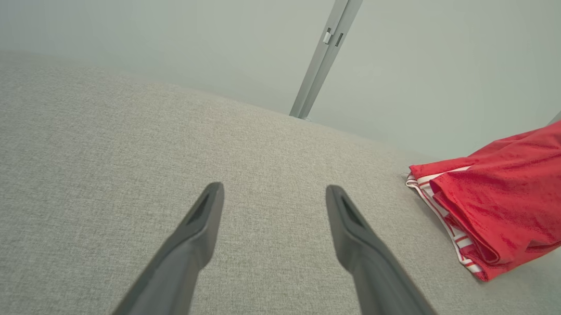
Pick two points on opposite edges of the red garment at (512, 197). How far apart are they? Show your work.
Real span ≈ 15.7 cm
Edge pixels: (494, 141), (532, 259)
Apparent span = √((532 − 494)² + (259 − 141)²) = 124 px
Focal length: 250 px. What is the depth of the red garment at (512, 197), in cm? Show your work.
Distance = focal length × real span / apparent span = 250 × 15.7 / 124 = 31.7 cm
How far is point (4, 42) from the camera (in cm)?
58.4
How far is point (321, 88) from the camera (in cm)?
75.6
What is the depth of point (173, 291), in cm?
6.3
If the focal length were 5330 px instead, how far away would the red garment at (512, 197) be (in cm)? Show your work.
Distance = focal length × real span / apparent span = 5330 × 15.7 / 124 = 674.8 cm
